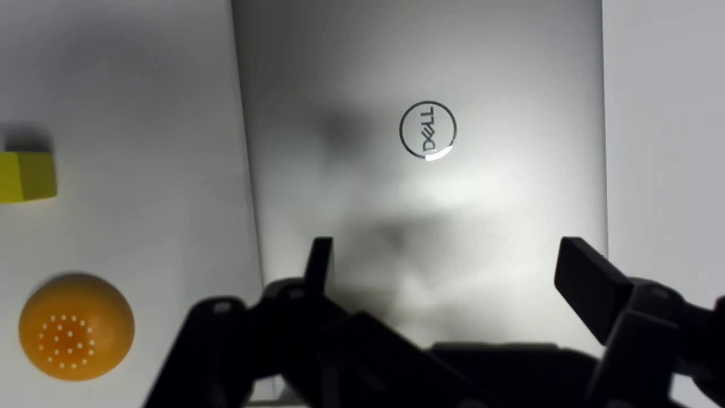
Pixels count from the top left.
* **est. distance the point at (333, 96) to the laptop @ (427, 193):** 8 centimeters
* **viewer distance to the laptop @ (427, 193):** 26 centimeters
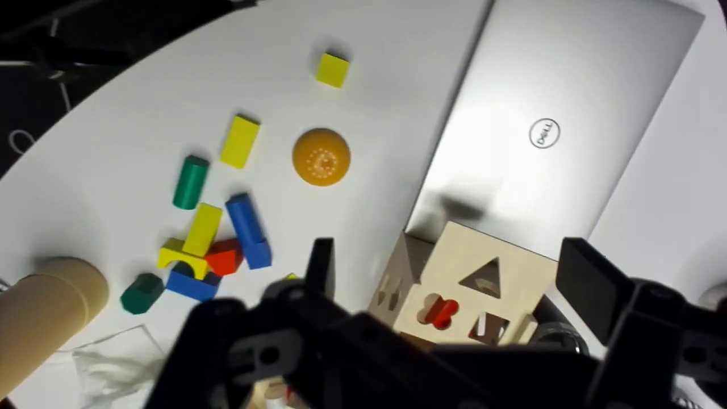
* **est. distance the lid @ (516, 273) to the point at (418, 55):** 26 centimeters
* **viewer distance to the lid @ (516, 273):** 42 centimeters
